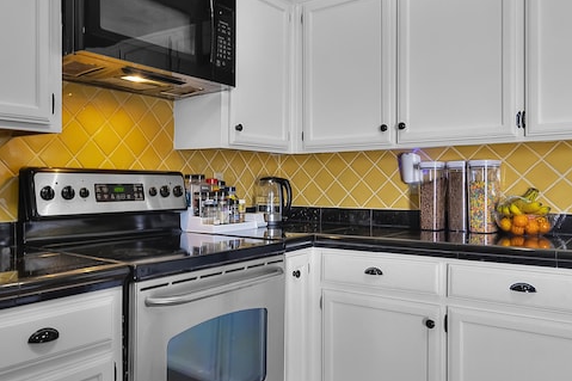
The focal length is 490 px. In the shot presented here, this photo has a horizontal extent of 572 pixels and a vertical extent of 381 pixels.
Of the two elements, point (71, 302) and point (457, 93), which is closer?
point (71, 302)

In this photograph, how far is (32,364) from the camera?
3.68 ft

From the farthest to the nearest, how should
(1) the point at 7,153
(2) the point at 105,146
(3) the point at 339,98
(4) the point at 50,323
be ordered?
(3) the point at 339,98 → (2) the point at 105,146 → (1) the point at 7,153 → (4) the point at 50,323

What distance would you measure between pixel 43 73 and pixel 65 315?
2.58 feet

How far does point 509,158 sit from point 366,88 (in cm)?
73

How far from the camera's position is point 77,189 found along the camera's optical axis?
5.96 feet

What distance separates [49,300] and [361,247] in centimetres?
128

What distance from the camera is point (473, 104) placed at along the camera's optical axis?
2.16 m

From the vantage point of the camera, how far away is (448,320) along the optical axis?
6.20 ft

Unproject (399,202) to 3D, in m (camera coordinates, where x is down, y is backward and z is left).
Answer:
(0.06, -2.62, -0.58)

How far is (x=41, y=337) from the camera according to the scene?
44.2 inches

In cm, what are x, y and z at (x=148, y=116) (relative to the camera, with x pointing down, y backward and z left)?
(-34, -220, 62)

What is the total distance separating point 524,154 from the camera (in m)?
2.32

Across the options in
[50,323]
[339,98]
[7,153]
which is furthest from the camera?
[339,98]

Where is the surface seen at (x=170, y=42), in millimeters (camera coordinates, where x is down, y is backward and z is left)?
(-548, -1796, 429)

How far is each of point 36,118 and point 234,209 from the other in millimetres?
1055

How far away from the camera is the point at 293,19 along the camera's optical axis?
103 inches

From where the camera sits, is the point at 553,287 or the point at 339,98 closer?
the point at 553,287

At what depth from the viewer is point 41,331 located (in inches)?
44.3

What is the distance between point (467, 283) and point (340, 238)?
52 cm

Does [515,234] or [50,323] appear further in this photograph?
[515,234]

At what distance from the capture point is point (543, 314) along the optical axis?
5.67ft

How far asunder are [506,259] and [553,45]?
868 mm
